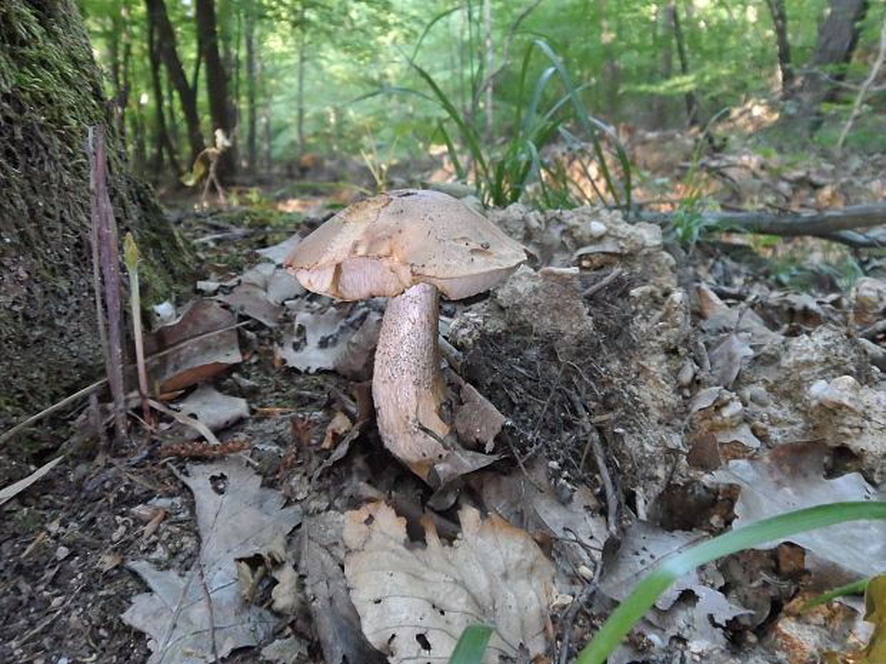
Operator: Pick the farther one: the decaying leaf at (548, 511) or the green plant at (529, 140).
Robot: the green plant
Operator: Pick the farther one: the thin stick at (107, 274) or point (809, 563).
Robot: the thin stick at (107, 274)
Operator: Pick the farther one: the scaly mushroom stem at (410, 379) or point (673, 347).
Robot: point (673, 347)
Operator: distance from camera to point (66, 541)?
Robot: 26.1 centimeters
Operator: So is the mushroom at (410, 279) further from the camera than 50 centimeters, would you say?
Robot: no
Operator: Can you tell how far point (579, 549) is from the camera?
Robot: 26.0 centimeters
